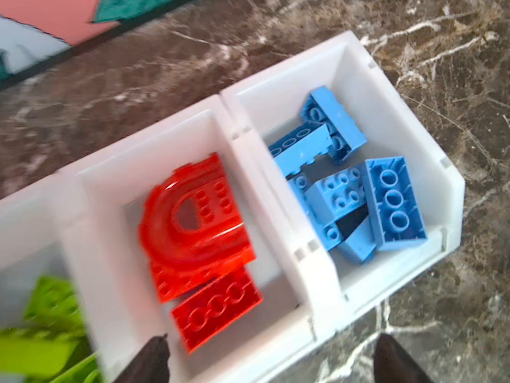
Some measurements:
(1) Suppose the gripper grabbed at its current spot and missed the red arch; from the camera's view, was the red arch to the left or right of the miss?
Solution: left
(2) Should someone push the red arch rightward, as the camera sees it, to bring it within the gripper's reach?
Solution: yes
